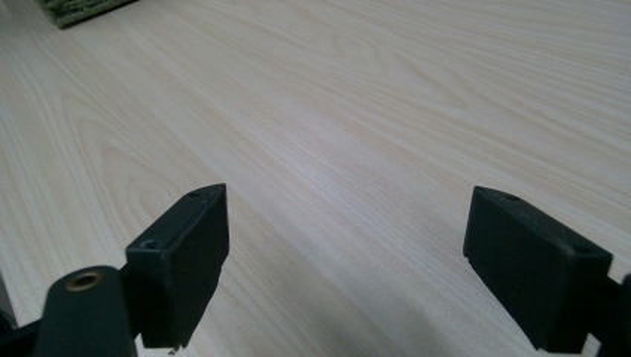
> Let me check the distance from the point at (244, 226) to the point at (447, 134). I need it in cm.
12.2 centimeters
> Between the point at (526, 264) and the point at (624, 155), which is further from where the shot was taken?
the point at (624, 155)
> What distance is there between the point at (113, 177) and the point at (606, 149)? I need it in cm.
26.7 centimeters
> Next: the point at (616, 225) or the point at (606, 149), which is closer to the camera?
the point at (616, 225)
